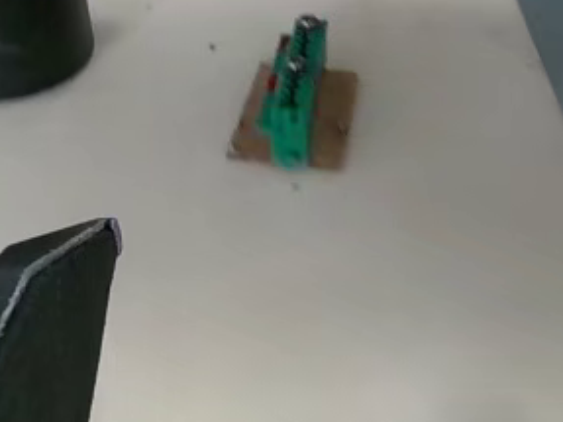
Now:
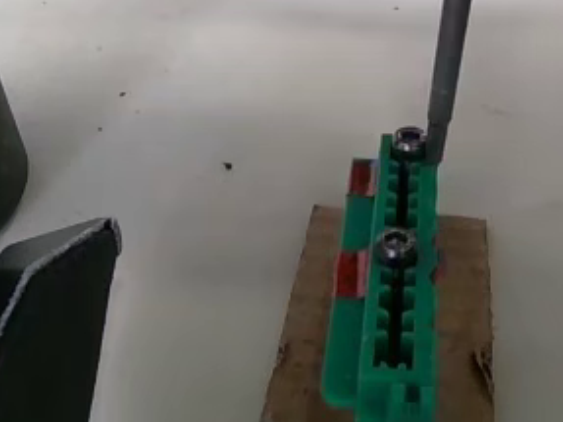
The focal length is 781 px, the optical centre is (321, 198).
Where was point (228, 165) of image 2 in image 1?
[212, 46]
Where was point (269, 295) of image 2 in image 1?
[232, 103]
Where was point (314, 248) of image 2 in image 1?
[259, 82]
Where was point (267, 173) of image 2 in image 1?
[235, 49]
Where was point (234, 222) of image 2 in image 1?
[214, 71]
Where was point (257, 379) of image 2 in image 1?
[224, 136]
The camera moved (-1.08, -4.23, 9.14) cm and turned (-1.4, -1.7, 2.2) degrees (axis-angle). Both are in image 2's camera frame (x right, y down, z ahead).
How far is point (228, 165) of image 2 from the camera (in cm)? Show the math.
Match in image 1: (212, 46)
Lens distortion: small
Corrected for the turn = (212, 46) rotated by (1.4, 1.7, -2.2) degrees = (229, 31)
Parallax in y = 31 - 165 = -134 px
Pixels from centre = 31 - 198 = -167 px
Depth = (focal length * move down - pixels from centre * move ahead) / parallax = (781 * (-4.23) - (-167) * 9.14) / (-134) = (-3303.63 - (-1526.38)) / (-134) = -1777.25 / (-134) = 13.3 cm
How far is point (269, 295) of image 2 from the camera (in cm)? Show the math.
Match in image 1: (232, 103)
Lens distortion: small
Corrected for the turn = (232, 103) rotated by (1.4, 1.7, -2.2) degrees = (251, 87)
Parallax in y = 87 - 295 = -208 px
Pixels from centre = 87 - 198 = -111 px
Depth = (focal length * move down - pixels from centre * move ahead) / parallax = (781 * (-4.23) - (-111) * 9.14) / (-208) = (-3303.63 - (-1014.54)) / (-208) = -2289.09 / (-208) = 11.0 cm
